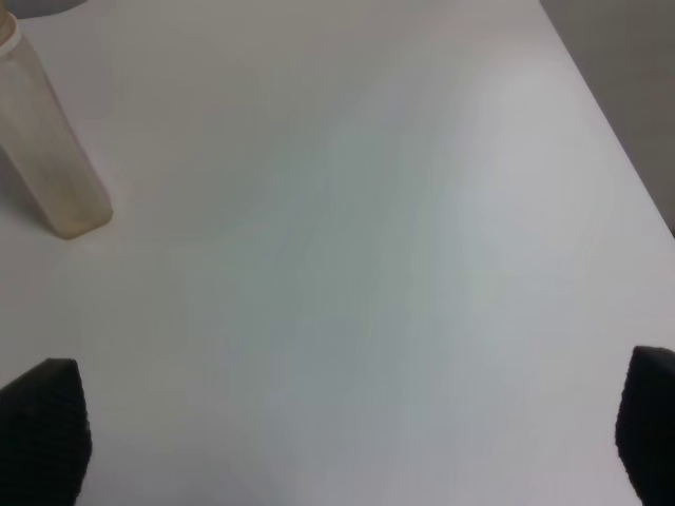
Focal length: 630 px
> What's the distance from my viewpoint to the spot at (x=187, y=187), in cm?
approximately 52.9 cm
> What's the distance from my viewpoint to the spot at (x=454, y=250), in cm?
approximately 48.3 cm
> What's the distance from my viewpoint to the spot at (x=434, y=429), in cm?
approximately 39.6 cm
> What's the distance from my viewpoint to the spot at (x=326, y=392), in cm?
approximately 41.2 cm
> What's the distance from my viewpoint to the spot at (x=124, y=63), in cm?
approximately 63.6 cm
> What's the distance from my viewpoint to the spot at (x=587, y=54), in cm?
approximately 132.8 cm
